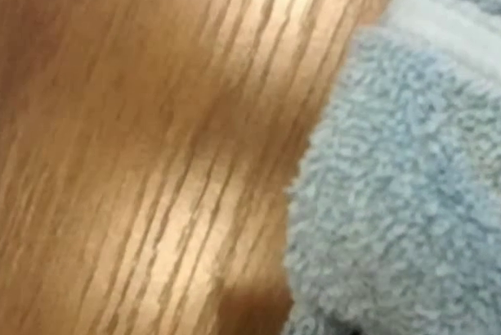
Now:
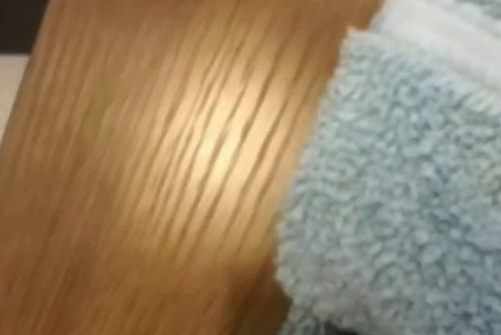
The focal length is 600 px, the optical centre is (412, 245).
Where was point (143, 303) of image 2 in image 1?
out of view
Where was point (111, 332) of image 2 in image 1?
out of view
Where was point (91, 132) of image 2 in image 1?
out of view
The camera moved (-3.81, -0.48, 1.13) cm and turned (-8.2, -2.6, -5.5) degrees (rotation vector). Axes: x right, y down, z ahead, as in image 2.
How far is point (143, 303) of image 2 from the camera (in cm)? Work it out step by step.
Match in image 1: out of view, so can't triangulate
Depth by eye ≈ 14.3 cm
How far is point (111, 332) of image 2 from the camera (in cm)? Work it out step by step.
Match in image 1: out of view, so can't triangulate
Depth by eye ≈ 14.6 cm
